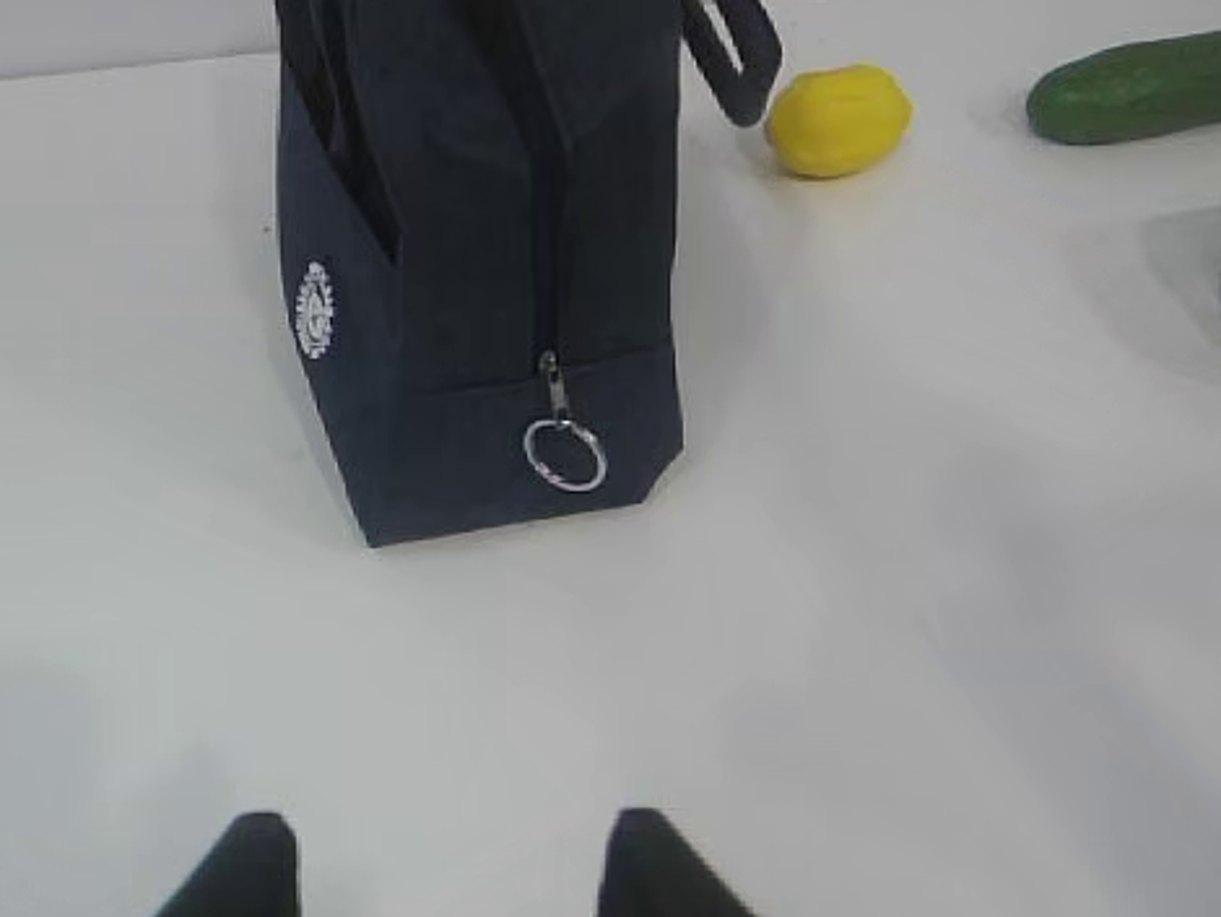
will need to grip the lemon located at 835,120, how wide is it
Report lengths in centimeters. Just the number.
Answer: 4.6
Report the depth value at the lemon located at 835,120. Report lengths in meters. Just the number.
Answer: 0.599
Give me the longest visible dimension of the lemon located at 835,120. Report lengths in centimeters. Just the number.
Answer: 6.7
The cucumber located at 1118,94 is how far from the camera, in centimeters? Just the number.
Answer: 62.9
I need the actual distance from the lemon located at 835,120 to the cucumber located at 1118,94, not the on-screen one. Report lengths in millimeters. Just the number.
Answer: 152
